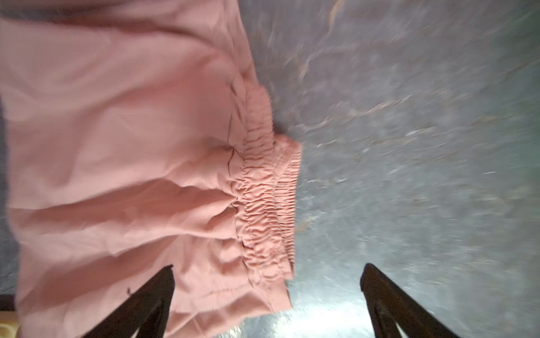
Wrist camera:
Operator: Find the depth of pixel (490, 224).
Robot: About 0.213 meters.
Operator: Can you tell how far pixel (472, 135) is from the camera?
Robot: About 0.218 meters.
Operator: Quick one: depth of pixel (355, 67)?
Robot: About 0.220 meters.
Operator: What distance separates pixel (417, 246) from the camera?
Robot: About 0.211 meters.
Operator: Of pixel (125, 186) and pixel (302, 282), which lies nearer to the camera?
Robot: Pixel (125, 186).
